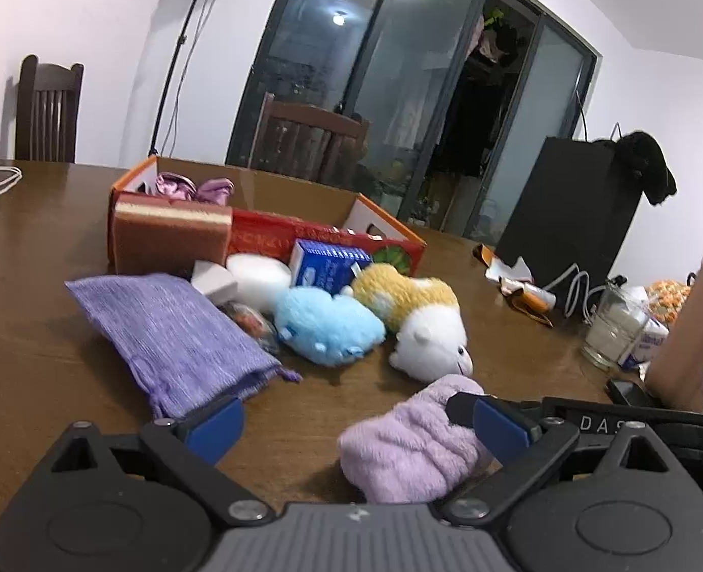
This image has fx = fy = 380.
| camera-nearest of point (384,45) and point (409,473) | point (409,473) |
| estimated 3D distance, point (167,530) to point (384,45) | 2.4 m |
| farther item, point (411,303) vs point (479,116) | point (479,116) |
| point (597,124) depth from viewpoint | 2.4 m |
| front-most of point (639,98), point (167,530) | point (167,530) |
